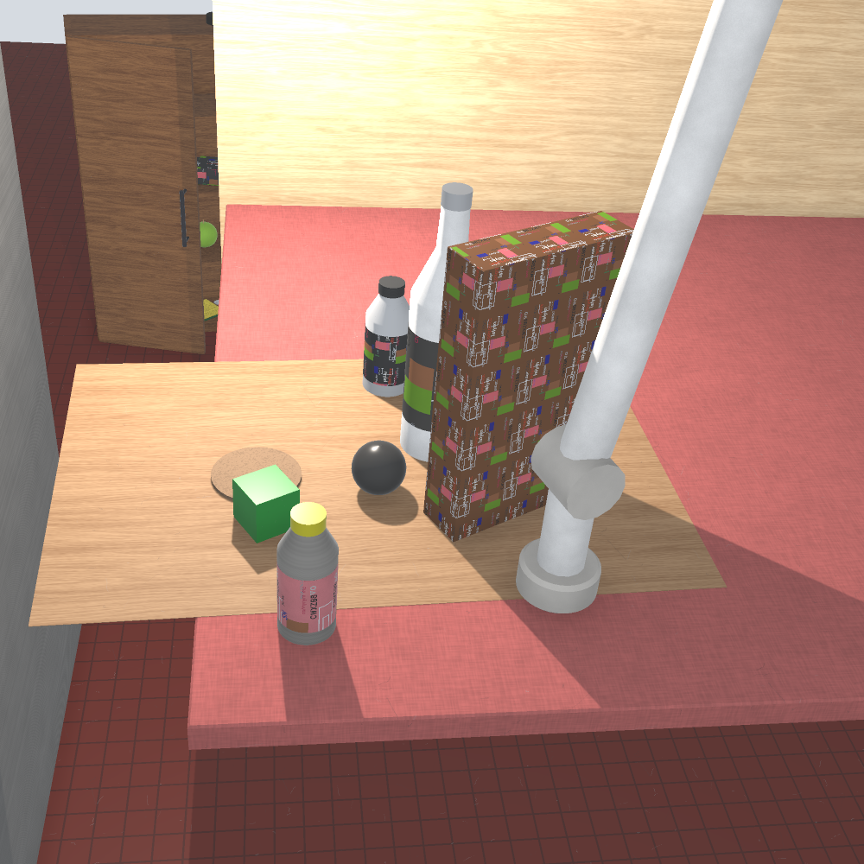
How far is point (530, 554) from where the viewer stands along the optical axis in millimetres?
1058

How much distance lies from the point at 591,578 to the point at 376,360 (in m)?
0.401

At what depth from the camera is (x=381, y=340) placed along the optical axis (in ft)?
4.205

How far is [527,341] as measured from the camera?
1.024 metres

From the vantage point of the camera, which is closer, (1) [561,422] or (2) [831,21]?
(1) [561,422]

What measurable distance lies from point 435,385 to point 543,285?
5.65 inches

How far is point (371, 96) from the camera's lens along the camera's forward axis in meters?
1.664

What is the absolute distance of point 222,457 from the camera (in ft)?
3.925

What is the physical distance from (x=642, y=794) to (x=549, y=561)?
1115 mm

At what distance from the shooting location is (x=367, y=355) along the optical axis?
1.306 m

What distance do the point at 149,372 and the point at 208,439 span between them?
15.6 centimetres

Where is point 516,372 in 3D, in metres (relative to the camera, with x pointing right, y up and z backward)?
(0.078, 0.055, -1.038)

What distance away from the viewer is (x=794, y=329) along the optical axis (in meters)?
1.539

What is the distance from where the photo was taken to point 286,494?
108.3cm

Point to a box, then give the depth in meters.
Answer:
(512, 361), 1.027 meters

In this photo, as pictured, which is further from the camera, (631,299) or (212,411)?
(212,411)

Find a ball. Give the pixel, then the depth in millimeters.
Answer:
(378, 467), 1133 millimeters

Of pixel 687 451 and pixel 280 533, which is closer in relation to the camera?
pixel 280 533

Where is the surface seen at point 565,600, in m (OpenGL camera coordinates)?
(0.122, -0.155, -1.031)
